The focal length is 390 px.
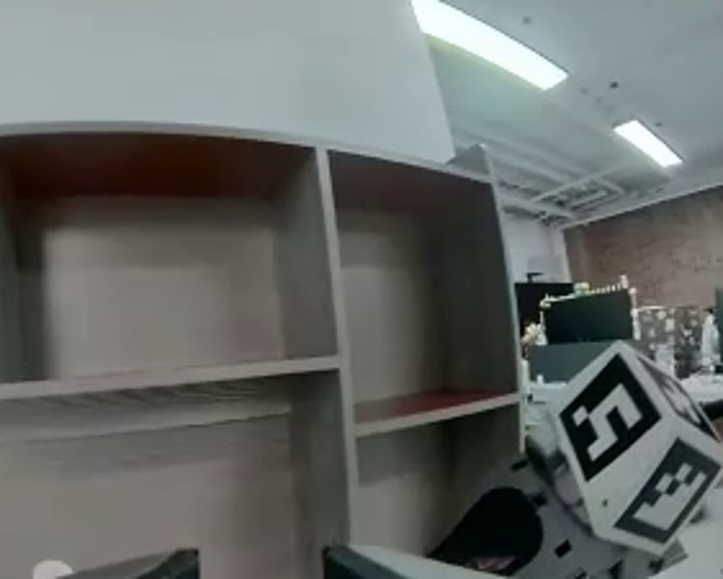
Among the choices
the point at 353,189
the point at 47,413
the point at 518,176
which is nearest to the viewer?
the point at 47,413

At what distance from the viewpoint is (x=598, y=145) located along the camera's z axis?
391.6cm

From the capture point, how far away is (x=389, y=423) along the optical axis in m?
0.37

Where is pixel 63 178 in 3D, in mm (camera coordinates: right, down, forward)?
(-291, -127, 320)

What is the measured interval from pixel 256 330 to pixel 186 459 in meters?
0.17

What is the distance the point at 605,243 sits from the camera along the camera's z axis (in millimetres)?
5014

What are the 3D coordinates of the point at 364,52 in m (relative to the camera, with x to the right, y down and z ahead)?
(0.019, -0.409, 0.654)

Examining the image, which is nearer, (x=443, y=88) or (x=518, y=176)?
(x=443, y=88)

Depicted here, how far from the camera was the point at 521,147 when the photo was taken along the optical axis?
385.4 centimetres

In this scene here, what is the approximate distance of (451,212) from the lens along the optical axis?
0.59m

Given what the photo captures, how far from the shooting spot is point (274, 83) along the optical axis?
53.9 cm

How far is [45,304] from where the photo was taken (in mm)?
322

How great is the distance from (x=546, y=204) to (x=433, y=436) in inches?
197.90

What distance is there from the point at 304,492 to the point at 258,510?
0.06m

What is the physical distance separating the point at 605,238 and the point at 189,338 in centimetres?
577.4

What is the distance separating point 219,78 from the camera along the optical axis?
1.618 ft

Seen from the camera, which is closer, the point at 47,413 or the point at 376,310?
the point at 47,413

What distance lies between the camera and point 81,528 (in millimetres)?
286

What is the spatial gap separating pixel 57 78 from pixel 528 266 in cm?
506.5

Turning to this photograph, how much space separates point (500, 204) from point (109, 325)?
0.50 metres

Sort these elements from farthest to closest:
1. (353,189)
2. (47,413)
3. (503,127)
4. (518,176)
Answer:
(518,176) → (503,127) → (353,189) → (47,413)

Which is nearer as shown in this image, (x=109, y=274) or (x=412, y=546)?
(x=109, y=274)

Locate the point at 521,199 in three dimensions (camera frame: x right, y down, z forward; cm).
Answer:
(187.4, -107.1, 466.8)
